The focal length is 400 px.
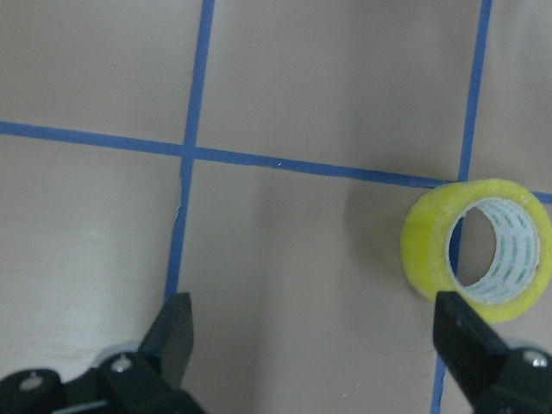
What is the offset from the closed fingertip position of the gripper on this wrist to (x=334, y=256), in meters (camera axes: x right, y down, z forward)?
(0.032, 0.005, 0.186)

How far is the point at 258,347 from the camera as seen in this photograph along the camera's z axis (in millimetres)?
334

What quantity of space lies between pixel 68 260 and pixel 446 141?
1.094ft

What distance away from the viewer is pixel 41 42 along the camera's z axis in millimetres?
309

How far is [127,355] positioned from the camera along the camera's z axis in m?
0.103

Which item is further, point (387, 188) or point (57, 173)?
point (387, 188)

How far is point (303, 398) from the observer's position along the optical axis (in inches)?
13.34

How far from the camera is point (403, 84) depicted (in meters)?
0.357

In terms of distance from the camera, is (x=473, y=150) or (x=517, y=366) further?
(x=473, y=150)

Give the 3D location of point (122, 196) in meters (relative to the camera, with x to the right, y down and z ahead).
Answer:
(-0.127, -0.007, 0.319)

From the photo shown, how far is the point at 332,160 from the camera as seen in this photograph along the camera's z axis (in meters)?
0.347

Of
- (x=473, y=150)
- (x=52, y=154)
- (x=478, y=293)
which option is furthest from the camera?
(x=473, y=150)

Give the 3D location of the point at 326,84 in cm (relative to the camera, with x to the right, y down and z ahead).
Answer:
(3.7, -10.3, 34.5)

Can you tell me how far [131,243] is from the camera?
320 millimetres

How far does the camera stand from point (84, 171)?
315mm

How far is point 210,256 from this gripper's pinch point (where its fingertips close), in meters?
0.184

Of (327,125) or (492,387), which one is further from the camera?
(327,125)

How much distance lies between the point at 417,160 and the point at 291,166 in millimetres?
115

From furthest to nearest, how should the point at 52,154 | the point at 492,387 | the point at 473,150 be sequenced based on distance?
the point at 473,150 > the point at 52,154 > the point at 492,387

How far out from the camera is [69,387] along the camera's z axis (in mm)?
99

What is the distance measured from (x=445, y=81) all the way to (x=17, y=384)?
0.374m

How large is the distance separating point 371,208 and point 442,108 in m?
0.113

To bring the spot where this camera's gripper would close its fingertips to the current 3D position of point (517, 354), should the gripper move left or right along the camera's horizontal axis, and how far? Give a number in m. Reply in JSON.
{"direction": "right", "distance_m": 0.048}

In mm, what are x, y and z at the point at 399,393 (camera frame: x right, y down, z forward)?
(102, 165, 352)

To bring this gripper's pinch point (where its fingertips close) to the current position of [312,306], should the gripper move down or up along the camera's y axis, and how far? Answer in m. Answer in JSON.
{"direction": "down", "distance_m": 0.047}

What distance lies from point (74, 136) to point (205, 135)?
0.328ft

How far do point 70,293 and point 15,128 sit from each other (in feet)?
0.435
